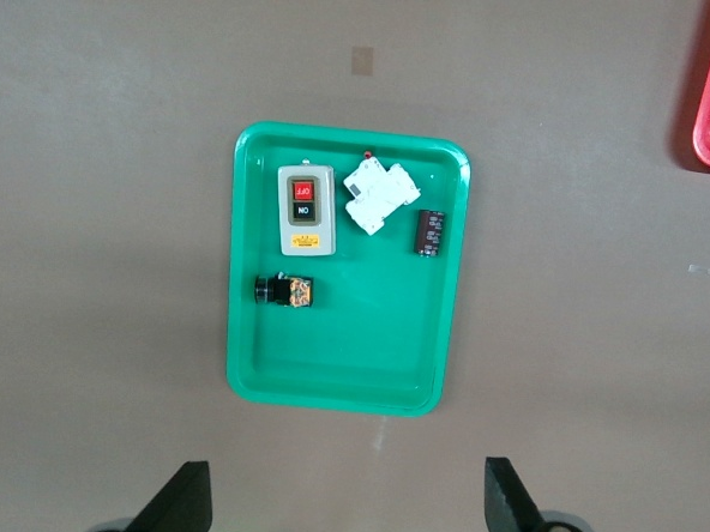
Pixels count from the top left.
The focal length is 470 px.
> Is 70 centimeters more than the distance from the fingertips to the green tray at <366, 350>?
Yes
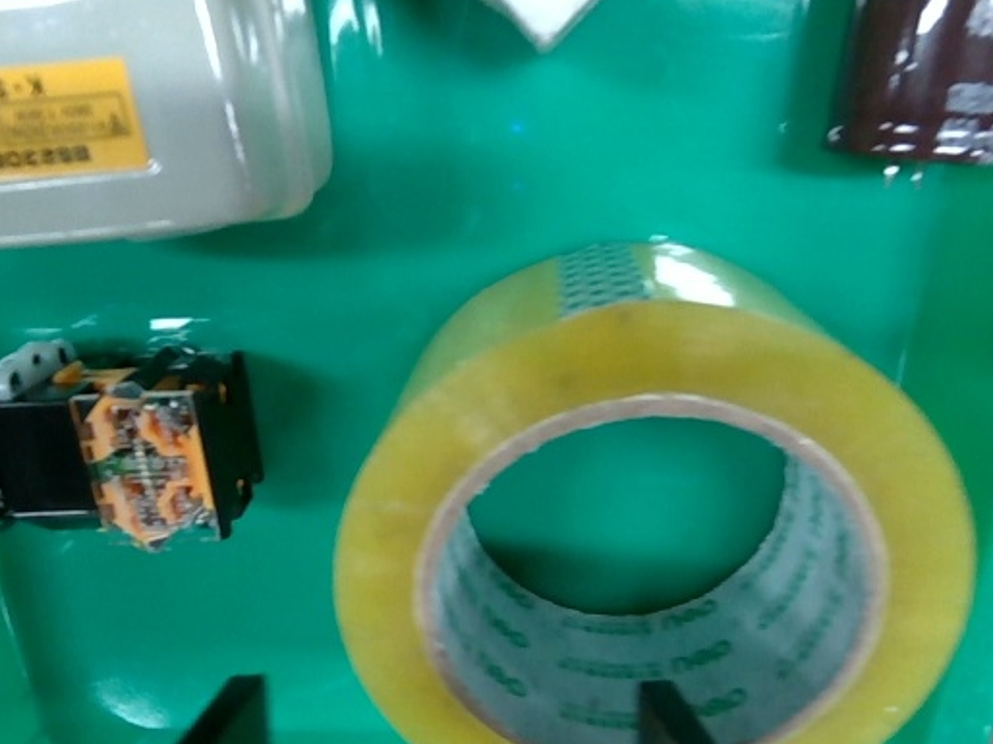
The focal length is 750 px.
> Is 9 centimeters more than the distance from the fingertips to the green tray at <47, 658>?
No
